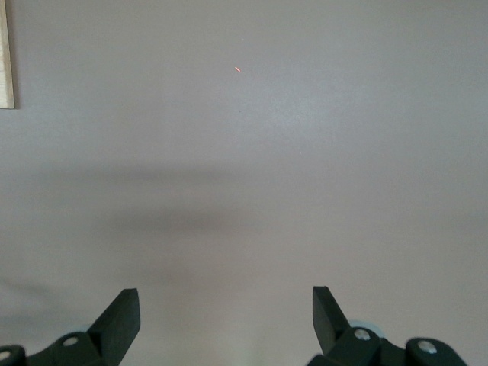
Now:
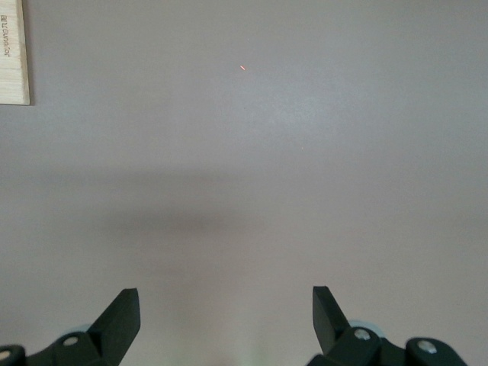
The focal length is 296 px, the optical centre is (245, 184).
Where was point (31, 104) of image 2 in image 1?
[16, 107]
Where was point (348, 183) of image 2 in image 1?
[349, 189]
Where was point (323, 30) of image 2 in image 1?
[322, 30]
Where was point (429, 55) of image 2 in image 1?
[433, 55]
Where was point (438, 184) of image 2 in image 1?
[443, 191]
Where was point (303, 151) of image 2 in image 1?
[302, 156]
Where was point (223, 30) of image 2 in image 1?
[216, 30]
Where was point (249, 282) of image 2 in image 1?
[246, 293]
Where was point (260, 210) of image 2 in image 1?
[256, 218]
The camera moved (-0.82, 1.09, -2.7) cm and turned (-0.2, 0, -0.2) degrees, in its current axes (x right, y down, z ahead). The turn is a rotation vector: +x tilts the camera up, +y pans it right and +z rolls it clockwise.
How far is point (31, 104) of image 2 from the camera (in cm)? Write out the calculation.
Match in image 1: (16, 107)
Lens distortion: small
With the camera's turn undone = (16, 107) rotated by (0.2, 0, 0.2) degrees = (16, 105)
Parallax in x = 16 - 31 = -15 px
Pixels from centre = 16 - 245 = -229 px
Depth = (focal length · move right - pixels from centre · move ahead) / parallax = (296 · (-0.82) - (-229) · (-2.7)) / (-15) = (-242.72 - 618.3) / (-15) = -861.02 / (-15) = 57.4 cm
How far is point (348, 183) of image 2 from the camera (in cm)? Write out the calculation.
Match in image 1: (349, 189)
Lens distortion: small
With the camera's turn undone = (349, 189) rotated by (0.2, 0, 0.2) degrees = (349, 188)
Parallax in y = 188 - 183 = 5 px, too small to triangulate
Estimated depth ≈ 61.0 cm
